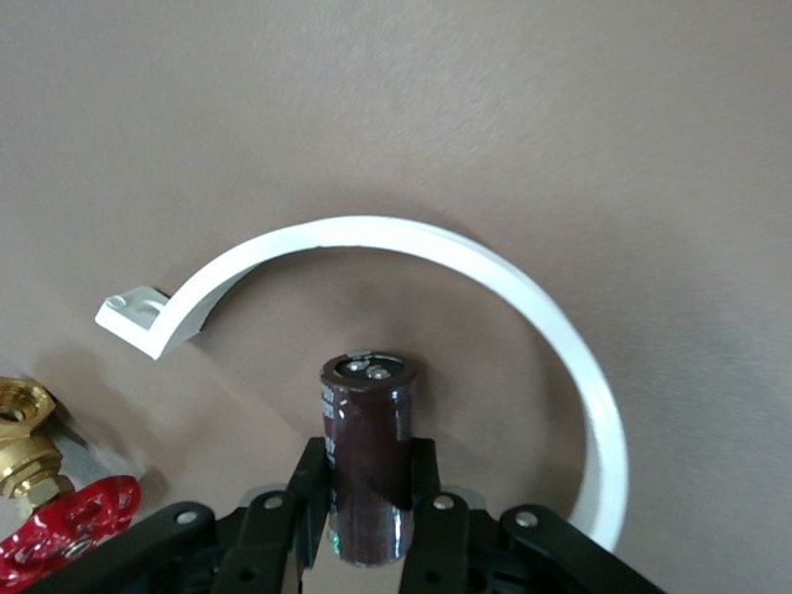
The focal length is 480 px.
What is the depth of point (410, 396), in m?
0.143
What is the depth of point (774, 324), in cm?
14.2
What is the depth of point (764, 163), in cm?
13.2
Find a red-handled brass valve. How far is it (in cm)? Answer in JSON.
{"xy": [68, 520], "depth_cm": 16.1}
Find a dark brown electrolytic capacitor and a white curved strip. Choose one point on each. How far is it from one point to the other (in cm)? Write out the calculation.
Dark brown electrolytic capacitor: pixel (369, 420), depth ≈ 13.6 cm
White curved strip: pixel (495, 279), depth ≈ 13.3 cm
Gap across the image ≈ 5.3 cm
Depth gap = 13.6 − 13.3 = 0.3 cm
Distance = √(gap across the image² + depth gap²) = √(5.3² + 0.3²) = 5.3 cm
